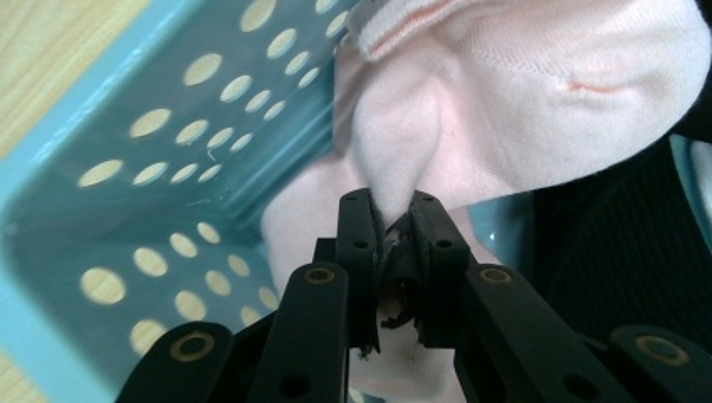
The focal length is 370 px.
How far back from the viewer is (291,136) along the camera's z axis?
0.137 meters

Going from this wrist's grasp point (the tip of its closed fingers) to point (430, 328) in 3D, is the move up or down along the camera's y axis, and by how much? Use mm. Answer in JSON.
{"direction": "down", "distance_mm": 20}

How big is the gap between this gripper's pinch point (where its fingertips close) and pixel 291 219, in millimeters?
33

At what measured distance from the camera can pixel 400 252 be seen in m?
0.092

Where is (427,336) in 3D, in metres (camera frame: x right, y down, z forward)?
(0.016, 0.030, 0.081)

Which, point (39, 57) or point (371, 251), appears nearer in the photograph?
point (371, 251)

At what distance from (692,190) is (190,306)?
169 mm

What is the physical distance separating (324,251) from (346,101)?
5.2cm

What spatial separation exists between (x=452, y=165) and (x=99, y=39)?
0.465ft

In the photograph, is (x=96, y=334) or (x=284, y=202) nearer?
(x=96, y=334)

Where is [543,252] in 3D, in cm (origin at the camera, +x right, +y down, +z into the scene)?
(6.9, 1.9, 13.4)

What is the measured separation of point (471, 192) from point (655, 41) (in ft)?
0.172

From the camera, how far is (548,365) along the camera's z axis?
5.1 cm

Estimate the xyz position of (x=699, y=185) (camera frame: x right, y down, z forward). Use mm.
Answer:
(121, -6, 127)

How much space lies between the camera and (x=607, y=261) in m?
0.130

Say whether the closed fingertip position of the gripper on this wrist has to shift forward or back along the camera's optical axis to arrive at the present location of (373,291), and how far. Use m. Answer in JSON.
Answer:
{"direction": "back", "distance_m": 0.034}

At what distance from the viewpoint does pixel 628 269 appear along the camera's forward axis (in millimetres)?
130

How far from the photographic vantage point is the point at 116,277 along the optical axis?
81 mm

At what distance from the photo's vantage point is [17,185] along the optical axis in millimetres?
62

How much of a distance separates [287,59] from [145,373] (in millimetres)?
75

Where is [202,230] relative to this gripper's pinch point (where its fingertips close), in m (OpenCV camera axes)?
(-0.060, 0.002, 0.007)

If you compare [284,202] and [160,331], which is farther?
[284,202]

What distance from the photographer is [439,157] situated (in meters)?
0.107

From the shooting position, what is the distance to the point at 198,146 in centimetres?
9.7

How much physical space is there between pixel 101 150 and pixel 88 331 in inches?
1.36
